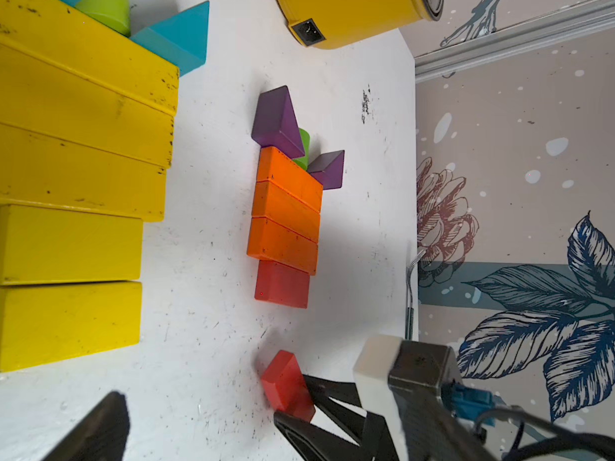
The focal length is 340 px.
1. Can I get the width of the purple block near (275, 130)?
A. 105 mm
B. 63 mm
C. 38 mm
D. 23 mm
C. 38 mm
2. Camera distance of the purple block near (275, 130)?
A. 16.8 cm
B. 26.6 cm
B. 26.6 cm
